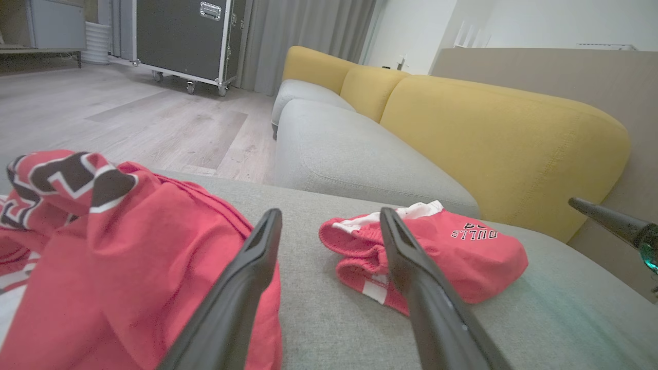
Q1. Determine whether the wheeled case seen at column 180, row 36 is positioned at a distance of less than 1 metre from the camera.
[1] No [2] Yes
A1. 1

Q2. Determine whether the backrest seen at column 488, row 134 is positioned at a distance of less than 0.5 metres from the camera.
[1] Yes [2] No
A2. 2

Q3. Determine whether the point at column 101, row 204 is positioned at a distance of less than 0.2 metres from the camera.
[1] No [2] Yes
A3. 2

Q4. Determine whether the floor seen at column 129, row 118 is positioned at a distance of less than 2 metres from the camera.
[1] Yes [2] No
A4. 1

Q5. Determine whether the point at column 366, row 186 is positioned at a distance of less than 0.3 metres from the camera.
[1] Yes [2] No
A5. 2

